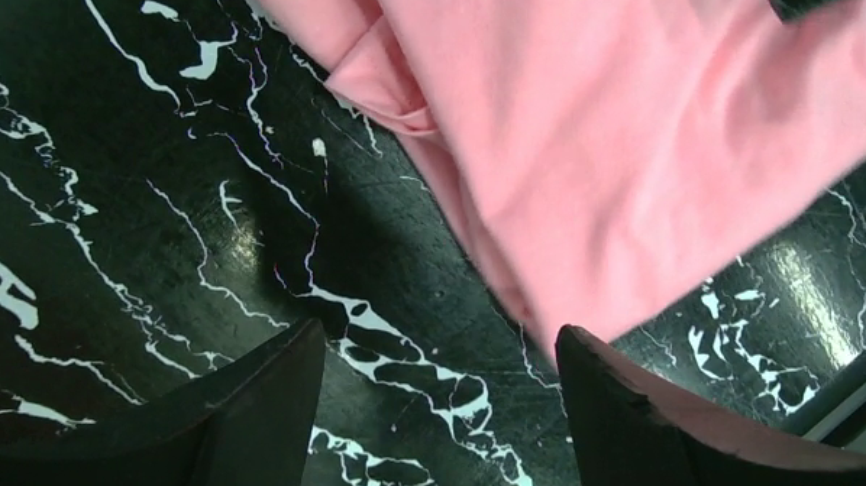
[request] Should the hand be moved left or right to match up with the pink cloth at 595,88? Tell me briefly.
[reply] Should be right.
[request] What's the along-axis gap between the gripper tips and the pink cloth at 595,88 (mm)? Tell me briefly.
[reply] 89 millimetres more.
